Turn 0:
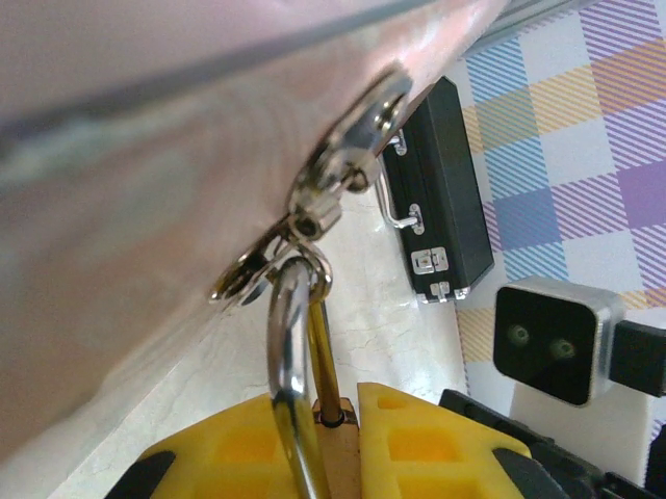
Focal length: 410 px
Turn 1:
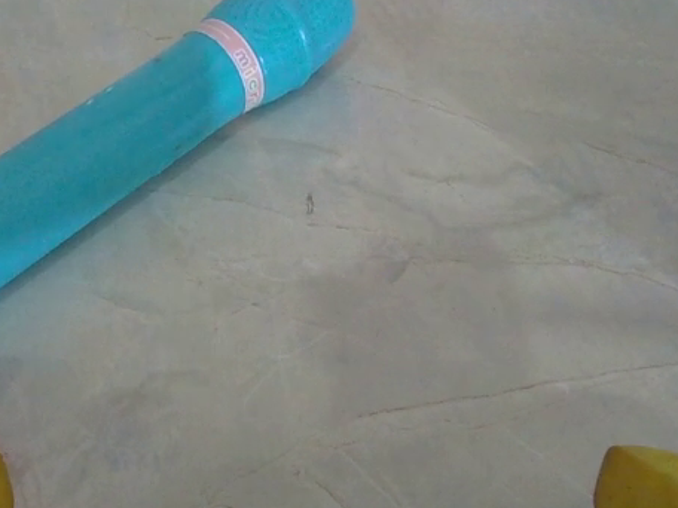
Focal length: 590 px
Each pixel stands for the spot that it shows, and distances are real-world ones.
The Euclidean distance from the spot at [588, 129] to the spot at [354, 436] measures 163 mm.
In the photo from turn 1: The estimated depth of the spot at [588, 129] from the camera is 242 mm.
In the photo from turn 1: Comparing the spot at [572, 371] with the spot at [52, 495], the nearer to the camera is the spot at [52, 495].
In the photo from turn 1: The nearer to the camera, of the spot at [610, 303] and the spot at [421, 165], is the spot at [610, 303].
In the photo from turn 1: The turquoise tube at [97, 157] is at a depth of 179 mm.
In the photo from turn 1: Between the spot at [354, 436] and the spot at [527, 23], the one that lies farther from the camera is the spot at [527, 23].
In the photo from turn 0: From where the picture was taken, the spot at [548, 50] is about 653 mm away.
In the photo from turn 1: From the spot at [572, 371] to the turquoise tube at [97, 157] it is 156 mm.
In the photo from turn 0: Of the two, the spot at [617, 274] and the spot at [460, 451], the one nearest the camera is the spot at [460, 451].
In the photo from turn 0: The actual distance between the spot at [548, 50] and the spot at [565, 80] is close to 60 mm.
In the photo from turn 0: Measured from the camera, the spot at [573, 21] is 635 mm away.
